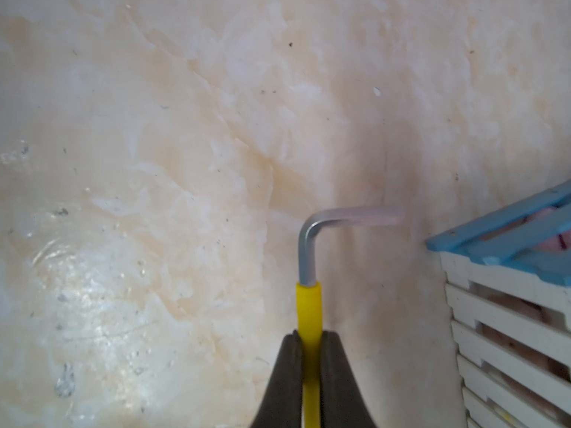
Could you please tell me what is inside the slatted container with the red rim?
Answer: The container's rim is actually blue, and only some pinkish contents can be glimpsed inside.
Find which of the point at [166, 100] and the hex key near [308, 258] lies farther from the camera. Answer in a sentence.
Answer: It's the point at [166, 100].
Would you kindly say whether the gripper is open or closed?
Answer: Closed on the tool
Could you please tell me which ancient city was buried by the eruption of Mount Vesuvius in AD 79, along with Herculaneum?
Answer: Pompeii
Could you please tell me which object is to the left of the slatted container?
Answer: A bent metal tool
